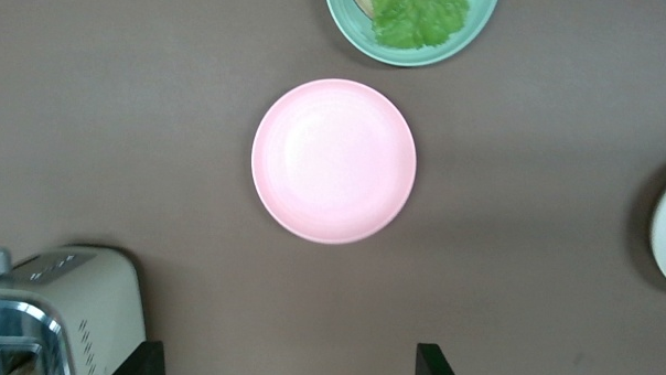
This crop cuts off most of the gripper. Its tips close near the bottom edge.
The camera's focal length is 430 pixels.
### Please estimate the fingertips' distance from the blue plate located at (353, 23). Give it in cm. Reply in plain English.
The separation between the fingertips and the blue plate located at (353, 23) measures 43.9 centimetres.

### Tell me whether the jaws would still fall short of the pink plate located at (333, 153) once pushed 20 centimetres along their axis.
yes

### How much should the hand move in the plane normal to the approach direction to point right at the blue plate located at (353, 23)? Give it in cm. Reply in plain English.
To center the blue plate located at (353, 23) on the tool axis, the gripper moves 5.3 centimetres right and 24.8 centimetres up.

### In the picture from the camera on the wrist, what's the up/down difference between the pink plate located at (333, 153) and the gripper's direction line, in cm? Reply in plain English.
The vertical component of the pink plate located at (333, 153)'s offset from the gripper axis, in the wrist image, is 9.7 centimetres up.

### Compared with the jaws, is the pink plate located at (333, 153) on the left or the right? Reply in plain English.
To bring the tool in line with the pink plate located at (333, 153), nudge it right.

